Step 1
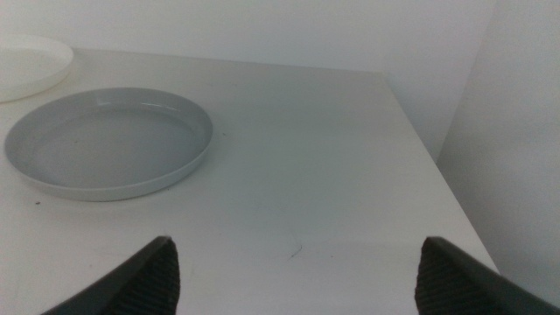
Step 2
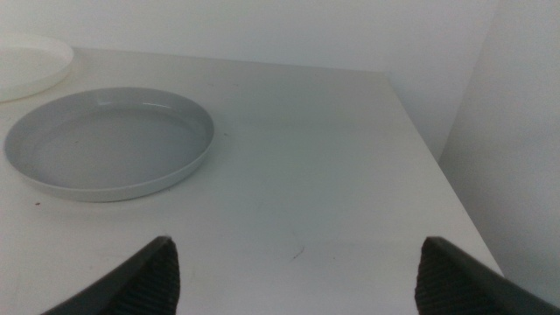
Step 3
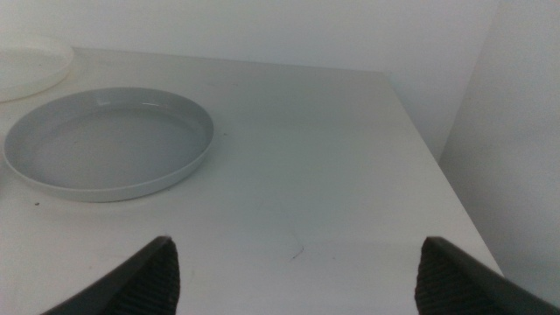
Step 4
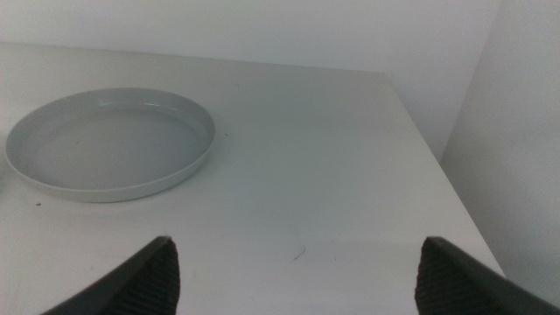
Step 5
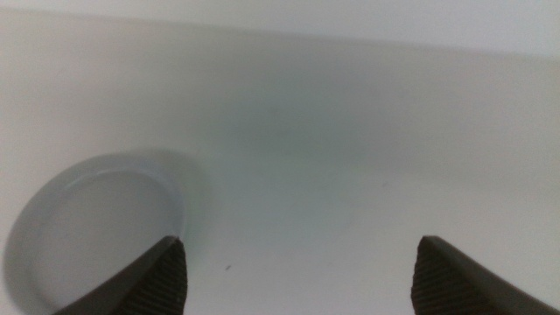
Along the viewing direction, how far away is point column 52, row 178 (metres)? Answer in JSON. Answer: {"result_m": 0.489}
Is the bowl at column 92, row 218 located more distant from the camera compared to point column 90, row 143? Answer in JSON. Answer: {"result": false}
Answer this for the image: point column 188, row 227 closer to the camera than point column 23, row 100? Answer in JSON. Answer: {"result": true}
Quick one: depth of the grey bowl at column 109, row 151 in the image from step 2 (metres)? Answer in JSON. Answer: {"result_m": 0.388}
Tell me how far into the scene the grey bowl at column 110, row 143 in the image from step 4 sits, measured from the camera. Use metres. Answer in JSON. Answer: {"result_m": 0.399}
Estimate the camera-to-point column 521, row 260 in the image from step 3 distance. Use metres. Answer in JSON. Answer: {"result_m": 0.488}
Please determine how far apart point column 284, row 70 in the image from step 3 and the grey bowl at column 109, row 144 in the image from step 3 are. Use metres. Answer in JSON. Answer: {"result_m": 0.299}
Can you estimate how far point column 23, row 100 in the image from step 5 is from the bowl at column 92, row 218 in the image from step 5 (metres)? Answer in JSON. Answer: {"result_m": 0.259}
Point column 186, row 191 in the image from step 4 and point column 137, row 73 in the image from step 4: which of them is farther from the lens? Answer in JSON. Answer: {"result": "point column 137, row 73 in the image from step 4"}
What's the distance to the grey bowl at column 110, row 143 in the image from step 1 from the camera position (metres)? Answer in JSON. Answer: {"result_m": 0.399}
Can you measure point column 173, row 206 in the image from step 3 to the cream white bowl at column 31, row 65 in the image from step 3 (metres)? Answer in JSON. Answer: {"result_m": 0.352}
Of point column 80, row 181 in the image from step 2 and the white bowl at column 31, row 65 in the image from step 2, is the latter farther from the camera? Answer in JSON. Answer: {"result": true}
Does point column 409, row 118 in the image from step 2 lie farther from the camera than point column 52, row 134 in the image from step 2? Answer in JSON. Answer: {"result": true}
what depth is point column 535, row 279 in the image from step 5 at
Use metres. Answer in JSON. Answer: {"result_m": 0.374}
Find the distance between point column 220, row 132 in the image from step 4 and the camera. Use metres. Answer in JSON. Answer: {"result_m": 0.438}
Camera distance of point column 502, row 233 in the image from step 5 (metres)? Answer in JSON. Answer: {"result_m": 0.404}
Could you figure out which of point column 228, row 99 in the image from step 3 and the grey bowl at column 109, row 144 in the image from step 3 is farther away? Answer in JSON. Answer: {"result": "point column 228, row 99 in the image from step 3"}
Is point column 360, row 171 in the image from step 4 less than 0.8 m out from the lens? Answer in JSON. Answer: {"result": true}
